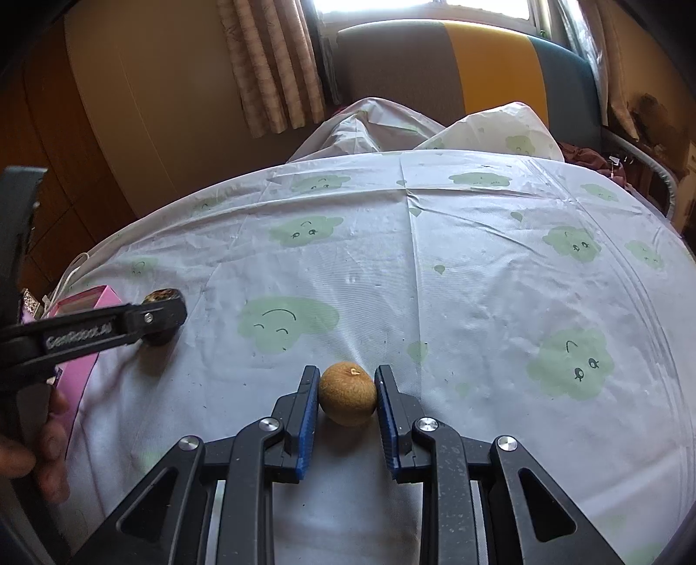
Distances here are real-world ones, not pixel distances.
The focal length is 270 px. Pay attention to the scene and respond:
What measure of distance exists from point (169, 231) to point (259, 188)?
0.138 metres

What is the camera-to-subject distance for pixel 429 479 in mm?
65

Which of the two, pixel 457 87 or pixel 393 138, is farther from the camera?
pixel 457 87

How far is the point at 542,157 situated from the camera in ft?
1.127

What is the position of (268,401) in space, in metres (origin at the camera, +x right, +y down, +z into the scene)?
(-0.040, 0.051, 0.128)

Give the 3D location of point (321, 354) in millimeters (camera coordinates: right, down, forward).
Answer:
(-13, 28, 142)

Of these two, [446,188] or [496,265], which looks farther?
[446,188]

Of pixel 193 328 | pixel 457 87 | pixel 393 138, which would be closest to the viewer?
pixel 193 328

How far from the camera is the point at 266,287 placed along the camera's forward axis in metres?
0.187

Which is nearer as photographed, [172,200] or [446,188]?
[446,188]

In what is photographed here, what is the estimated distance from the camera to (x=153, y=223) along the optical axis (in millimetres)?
325

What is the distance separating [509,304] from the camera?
0.138m

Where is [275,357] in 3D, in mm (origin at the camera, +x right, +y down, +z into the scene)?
(-40, 31, 146)

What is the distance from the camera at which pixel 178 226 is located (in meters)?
0.299

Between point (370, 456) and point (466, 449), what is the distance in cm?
4.6

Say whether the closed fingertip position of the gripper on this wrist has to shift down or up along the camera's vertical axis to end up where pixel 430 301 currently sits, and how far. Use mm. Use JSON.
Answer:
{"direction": "up", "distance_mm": 38}

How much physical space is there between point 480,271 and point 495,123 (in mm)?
431

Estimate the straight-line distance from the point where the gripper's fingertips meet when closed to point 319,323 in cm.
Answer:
4.0

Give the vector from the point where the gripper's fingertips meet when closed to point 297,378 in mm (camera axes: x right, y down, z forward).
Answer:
(-26, 3, 5)

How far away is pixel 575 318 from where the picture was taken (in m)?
0.119

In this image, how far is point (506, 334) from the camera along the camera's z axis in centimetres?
12.6

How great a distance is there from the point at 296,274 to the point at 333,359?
0.077 meters

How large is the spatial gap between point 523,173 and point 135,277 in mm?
480

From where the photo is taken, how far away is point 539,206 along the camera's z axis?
19.4cm

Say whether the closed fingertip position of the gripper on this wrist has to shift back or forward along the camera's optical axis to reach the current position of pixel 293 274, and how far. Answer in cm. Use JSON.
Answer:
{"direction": "forward", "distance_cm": 6.1}

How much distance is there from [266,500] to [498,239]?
207 mm

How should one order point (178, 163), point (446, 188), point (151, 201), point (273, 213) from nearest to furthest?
point (446, 188) < point (273, 213) < point (178, 163) < point (151, 201)
